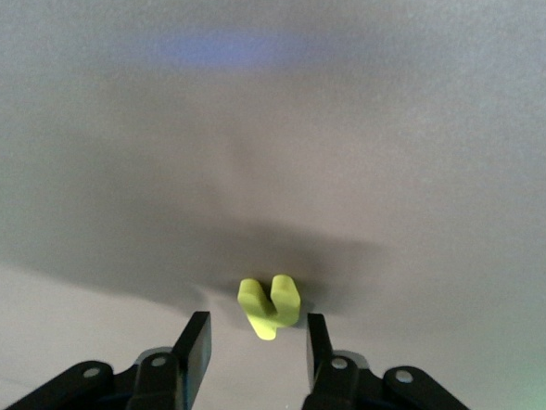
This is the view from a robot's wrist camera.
[request] Let me know how far beyond the point at x=67, y=393 the tiny yellow hooked lowercase letter near x=269, y=306 sits along the viewing direction.
(a) 1.1 centimeters (b) 0.6 centimeters (c) 2.2 centimeters (d) 4.4 centimeters
[reply] d
[request] How far from the camera would you say the point at x=384, y=68 is?
(a) 15.4 centimeters (b) 9.0 centimeters
[reply] b
[request] How much distance separates the camera from the point at x=511, y=31?
(a) 17.4 centimeters (b) 5.6 centimeters (c) 8.2 centimeters (d) 11.9 centimeters
[reply] c
[request] Is the point at x=462, y=344 in front of the point at x=303, y=194, as seen from the camera?
(a) No (b) Yes
[reply] a
[request] what is distance of the point at x=311, y=319 to the camera
(a) 7.6 centimeters (b) 15.0 centimeters
[reply] b
[request] Estimate the distance that separates the tiny yellow hooked lowercase letter near x=269, y=306 and the point at x=303, y=194.
(a) 5.5 centimeters (b) 2.9 centimeters
[reply] a
